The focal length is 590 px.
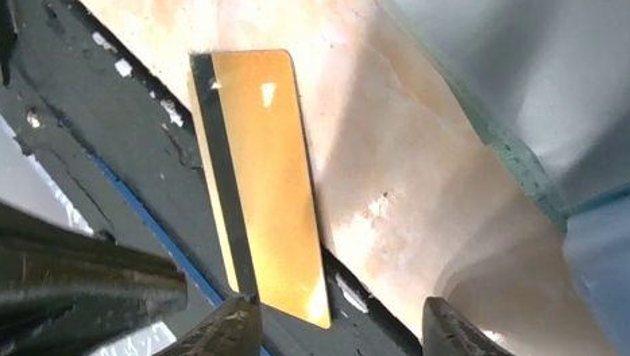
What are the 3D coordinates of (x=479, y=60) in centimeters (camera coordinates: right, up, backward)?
(2.7, 1.9, -9.5)

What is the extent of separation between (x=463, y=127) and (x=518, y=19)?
39 mm

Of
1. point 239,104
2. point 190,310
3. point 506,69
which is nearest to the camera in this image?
point 506,69

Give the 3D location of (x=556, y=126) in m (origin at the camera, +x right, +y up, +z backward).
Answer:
(0.040, 0.009, -0.095)

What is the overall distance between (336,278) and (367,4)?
0.267 feet

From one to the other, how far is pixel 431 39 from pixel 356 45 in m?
0.04

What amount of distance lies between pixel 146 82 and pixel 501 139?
0.15m

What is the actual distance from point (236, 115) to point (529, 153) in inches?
4.04

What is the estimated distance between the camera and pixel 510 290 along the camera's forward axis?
0.13 meters

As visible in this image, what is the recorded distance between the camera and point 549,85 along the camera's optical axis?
0.301 feet

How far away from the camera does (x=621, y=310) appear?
0.315 feet

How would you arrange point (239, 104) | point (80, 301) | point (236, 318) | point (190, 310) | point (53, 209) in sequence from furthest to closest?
1. point (53, 209)
2. point (190, 310)
3. point (239, 104)
4. point (80, 301)
5. point (236, 318)

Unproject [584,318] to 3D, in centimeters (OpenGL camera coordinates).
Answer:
(5.7, -3.0, -11.7)

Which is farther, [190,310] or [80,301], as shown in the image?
[190,310]

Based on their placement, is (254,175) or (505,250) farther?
(254,175)

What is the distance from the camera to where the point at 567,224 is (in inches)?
4.08

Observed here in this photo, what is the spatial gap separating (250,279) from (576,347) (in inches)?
4.75

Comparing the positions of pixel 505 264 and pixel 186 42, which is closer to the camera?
pixel 505 264

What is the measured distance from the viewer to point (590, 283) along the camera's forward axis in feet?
0.32

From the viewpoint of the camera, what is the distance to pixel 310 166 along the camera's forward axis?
0.551 feet

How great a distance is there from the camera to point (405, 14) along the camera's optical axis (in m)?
0.10

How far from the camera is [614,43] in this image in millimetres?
83

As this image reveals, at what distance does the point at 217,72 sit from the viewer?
0.602ft
